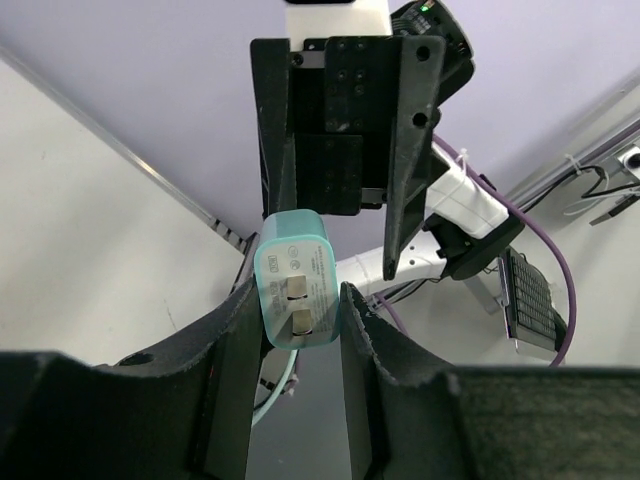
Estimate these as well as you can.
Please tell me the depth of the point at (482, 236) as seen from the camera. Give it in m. 0.503 metres
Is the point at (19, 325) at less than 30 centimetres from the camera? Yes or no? no
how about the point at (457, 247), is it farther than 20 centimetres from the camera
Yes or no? yes
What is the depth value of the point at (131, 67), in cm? 67.1 centimetres
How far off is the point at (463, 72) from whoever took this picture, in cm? 29.4 centimetres
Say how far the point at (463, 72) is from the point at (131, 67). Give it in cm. 60.0 centimetres
